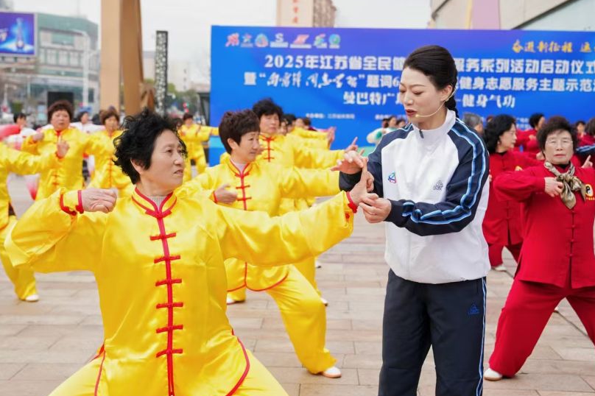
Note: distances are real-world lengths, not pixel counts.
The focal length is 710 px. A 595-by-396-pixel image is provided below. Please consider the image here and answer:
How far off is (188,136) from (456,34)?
229 inches

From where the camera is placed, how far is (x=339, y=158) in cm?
637

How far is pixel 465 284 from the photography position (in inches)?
116

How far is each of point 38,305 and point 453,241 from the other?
4571 millimetres

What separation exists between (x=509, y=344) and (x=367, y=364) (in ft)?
3.14

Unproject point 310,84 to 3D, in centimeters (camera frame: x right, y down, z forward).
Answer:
(26, -233, 1457)

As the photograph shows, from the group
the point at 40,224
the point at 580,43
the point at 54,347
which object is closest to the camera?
the point at 40,224

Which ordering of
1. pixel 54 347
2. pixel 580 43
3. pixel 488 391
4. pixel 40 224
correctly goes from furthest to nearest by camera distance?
pixel 580 43 → pixel 54 347 → pixel 488 391 → pixel 40 224

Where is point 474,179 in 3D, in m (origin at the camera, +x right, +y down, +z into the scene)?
(0.71, -0.07, 2.84)

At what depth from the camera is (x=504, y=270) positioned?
7.84 metres

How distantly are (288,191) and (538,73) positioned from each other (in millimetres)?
11027

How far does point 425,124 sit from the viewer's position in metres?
2.98

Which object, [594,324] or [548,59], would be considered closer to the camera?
[594,324]

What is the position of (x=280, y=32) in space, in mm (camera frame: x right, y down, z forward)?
(-351, -3361, 14429)

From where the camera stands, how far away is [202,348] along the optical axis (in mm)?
2797

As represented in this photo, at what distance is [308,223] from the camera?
9.44ft

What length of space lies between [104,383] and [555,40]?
13.4m

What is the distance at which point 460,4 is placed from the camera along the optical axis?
103 ft

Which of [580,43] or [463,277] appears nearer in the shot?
[463,277]

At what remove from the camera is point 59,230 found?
274cm

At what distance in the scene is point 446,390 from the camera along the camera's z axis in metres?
3.00

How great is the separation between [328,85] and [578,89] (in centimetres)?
503

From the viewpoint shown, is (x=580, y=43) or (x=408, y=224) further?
(x=580, y=43)
